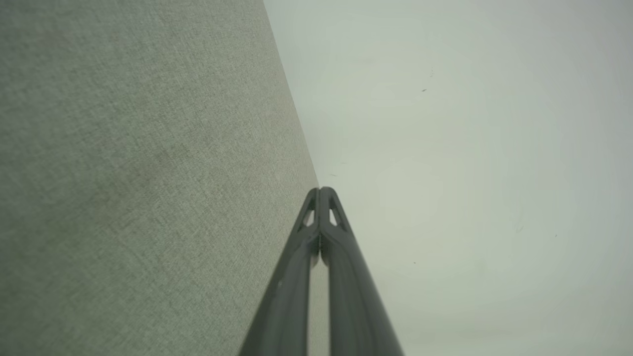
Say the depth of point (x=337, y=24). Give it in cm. It's about 44.5 cm away.
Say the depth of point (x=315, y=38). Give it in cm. It's about 45.5 cm away.
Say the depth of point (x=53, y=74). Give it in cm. It's about 10.0 cm away.
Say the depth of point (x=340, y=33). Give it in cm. It's about 44.7 cm away.
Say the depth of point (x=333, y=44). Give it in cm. It's about 45.2 cm away.
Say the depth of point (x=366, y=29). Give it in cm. It's about 43.7 cm away.
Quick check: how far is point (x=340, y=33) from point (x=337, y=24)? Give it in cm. My estimate is 1.8 cm.
